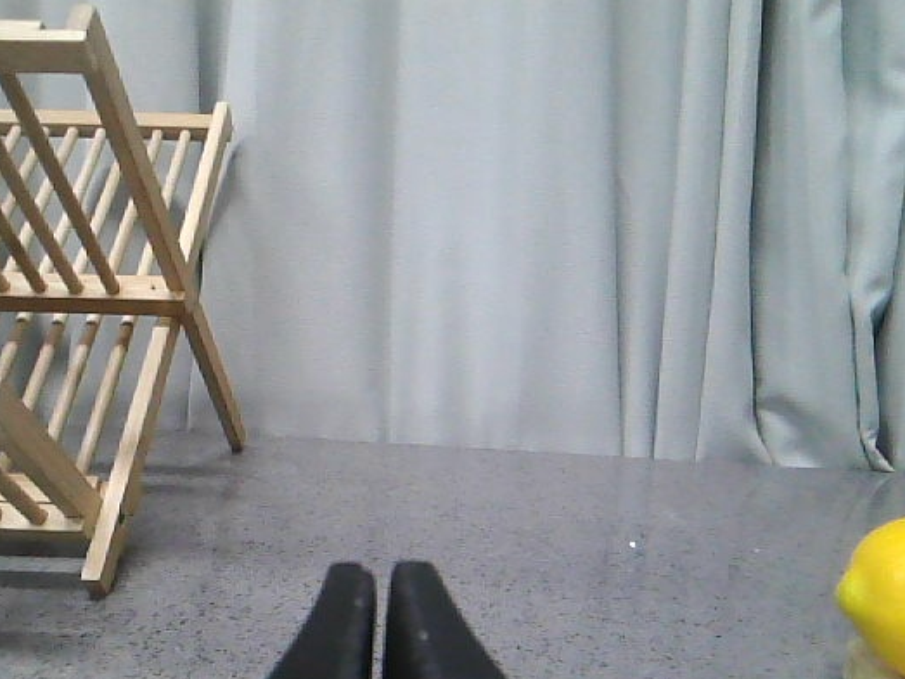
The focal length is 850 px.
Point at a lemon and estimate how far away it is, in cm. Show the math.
Position in the image: (888, 586)
Edges: (885, 525), (885, 662)
Span in pixels = 662 − 525 = 137 px
Physical span ≈ 5.0 cm
Distance from the camera = focal length × physical span ÷ span in pixels = 850 × 5.0 ÷ 137 = 31.0 cm
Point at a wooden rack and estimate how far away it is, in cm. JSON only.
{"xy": [11, 248], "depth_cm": 48.0}
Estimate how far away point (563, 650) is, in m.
0.386
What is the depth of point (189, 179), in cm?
65.9
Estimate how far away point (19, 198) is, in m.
0.449
